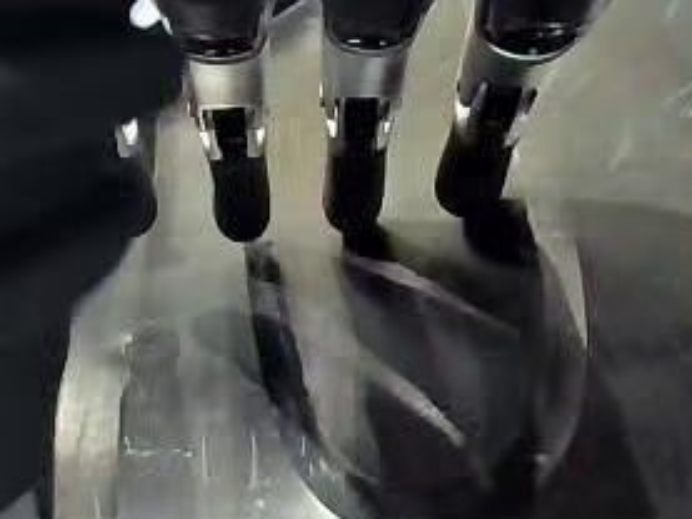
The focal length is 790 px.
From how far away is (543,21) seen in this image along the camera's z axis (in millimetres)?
113

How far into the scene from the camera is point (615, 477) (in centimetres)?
13.6

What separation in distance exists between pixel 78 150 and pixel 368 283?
0.382 ft

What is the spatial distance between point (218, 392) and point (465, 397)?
5.0 cm

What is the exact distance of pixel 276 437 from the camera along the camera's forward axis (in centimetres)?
15.1

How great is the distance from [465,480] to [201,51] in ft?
0.283

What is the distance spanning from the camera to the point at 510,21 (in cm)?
11.6

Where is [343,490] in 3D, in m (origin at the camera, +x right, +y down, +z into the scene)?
(0.000, 0.043, 0.142)

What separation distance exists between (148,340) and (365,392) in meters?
0.051

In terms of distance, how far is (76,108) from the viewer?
56 mm

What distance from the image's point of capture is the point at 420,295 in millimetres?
167

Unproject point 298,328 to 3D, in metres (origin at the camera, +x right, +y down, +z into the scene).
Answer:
(-0.010, 0.015, 0.167)

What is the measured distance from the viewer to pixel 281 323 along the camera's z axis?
0.556ft

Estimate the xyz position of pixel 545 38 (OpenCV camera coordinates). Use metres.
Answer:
(0.029, -0.031, 0.120)

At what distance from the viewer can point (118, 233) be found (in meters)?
0.067

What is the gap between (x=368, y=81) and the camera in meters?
0.138
